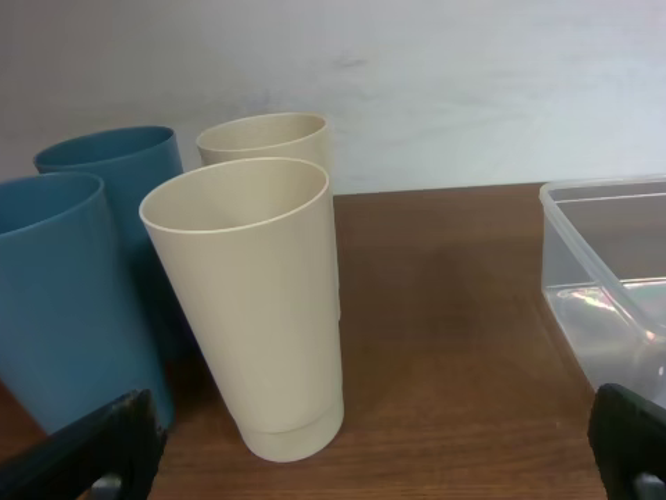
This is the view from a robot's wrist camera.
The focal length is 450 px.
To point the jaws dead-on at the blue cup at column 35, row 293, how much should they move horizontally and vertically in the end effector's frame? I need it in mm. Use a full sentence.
In the gripper frame, pointing the fingers straight at the blue cup at column 35, row 293 calls for a shift of 162 mm left and 38 mm down.
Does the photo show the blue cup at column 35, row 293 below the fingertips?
No.
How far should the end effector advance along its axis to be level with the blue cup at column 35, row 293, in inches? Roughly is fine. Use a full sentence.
Only counting the approach direction, the blue cup at column 35, row 293 is forward of the fingertip plane by 4 in.
